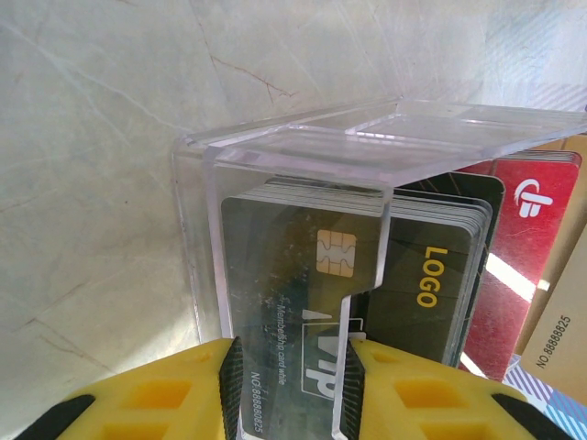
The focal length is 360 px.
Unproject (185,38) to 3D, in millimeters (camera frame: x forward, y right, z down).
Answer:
(76, -22, -39)

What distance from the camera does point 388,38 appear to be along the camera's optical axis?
0.121 metres

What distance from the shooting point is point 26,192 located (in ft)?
0.213

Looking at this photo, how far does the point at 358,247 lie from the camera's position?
0.074 m

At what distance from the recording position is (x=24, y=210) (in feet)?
0.215

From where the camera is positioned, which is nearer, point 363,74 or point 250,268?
point 250,268

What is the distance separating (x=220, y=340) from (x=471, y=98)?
17.3 cm

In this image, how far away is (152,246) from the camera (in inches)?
3.37

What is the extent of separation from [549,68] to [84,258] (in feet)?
1.048

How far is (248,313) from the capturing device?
94mm

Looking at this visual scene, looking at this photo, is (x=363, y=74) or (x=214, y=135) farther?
(x=363, y=74)

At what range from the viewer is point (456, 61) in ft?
0.523

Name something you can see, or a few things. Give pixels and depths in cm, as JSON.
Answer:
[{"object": "red card", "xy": [523, 238], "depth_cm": 9.4}, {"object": "black chip card", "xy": [275, 266], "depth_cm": 8.4}]

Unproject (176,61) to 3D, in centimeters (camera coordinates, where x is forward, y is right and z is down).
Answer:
(7.6, -2.4, -3.4)

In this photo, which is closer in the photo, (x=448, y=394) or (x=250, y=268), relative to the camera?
(x=448, y=394)

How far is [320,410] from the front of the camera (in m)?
0.098

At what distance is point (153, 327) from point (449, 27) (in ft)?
0.515

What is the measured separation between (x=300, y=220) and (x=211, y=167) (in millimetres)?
27
